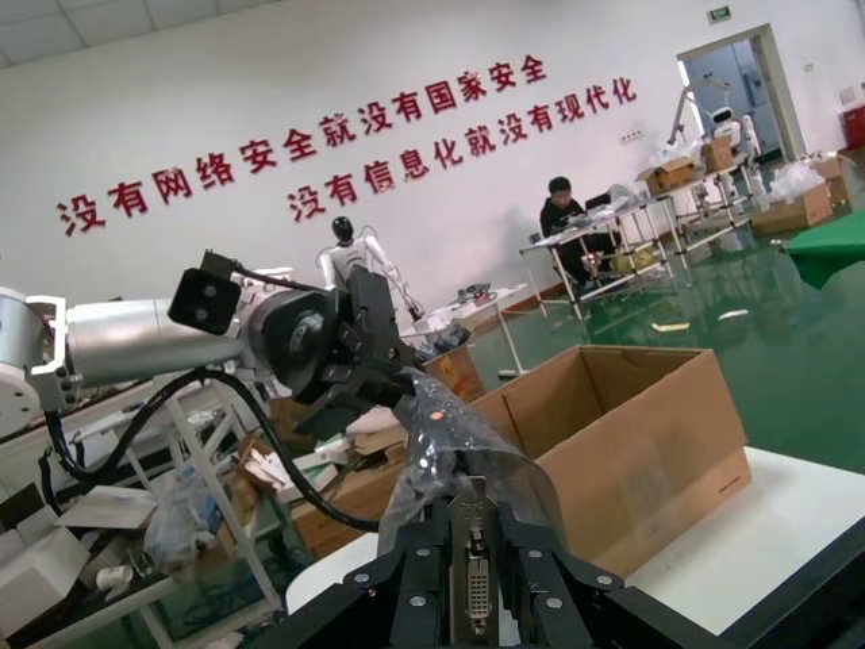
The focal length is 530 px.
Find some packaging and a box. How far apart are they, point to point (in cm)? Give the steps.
Packaging: at (673, 175), depth ≈ 436.3 cm
Box: at (803, 212), depth ≈ 404.2 cm
Gap across the image ≈ 94.5 cm
Depth gap = 436.3 − 404.2 = 32.1 cm
Straight-line distance = √(gap across the image² + depth gap²) = √(94.5² + 32.1²) = 99.8 cm
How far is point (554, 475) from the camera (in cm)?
50.8
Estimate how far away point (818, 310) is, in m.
2.733
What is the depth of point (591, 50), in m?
5.248
